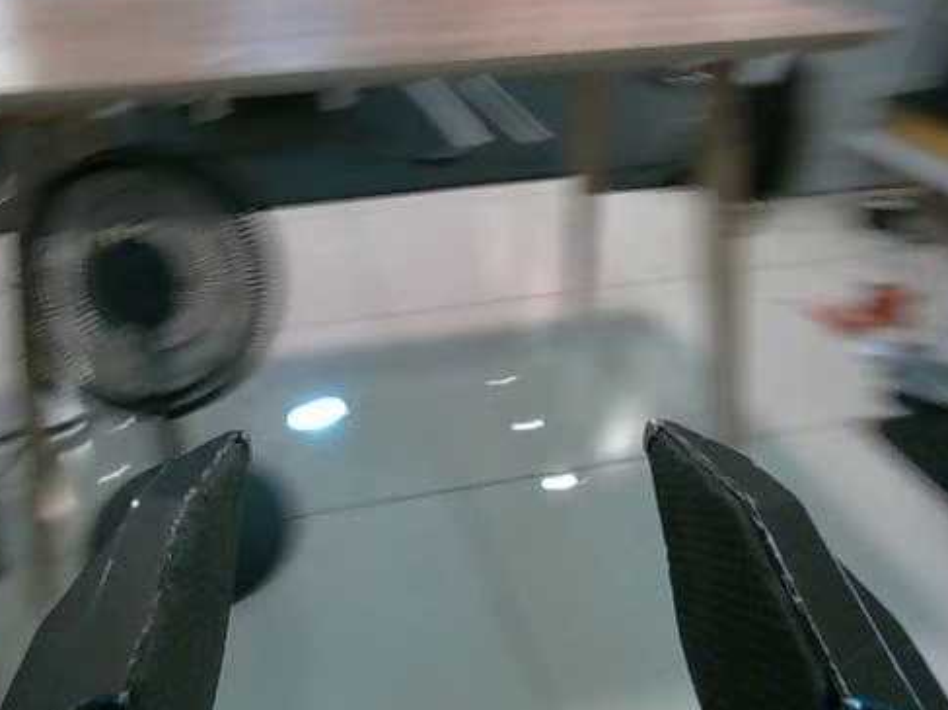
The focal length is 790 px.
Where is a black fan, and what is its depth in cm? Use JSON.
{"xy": [145, 249], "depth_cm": 87.3}
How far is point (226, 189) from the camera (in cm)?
85.7
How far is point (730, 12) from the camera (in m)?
0.875
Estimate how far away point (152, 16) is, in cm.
90.5
